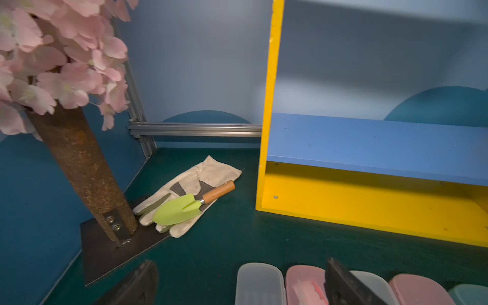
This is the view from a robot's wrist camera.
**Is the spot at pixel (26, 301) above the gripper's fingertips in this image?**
no

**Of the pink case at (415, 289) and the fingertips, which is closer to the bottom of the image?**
the pink case at (415, 289)

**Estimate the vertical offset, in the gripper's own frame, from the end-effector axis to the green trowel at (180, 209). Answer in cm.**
16.0 down

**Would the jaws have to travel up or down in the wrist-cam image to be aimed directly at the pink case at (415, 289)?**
down

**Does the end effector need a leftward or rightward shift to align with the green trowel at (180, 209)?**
left

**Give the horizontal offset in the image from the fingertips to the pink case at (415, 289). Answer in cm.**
27.2 right

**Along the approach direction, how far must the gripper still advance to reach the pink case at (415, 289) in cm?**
9.2

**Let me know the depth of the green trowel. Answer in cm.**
37.5

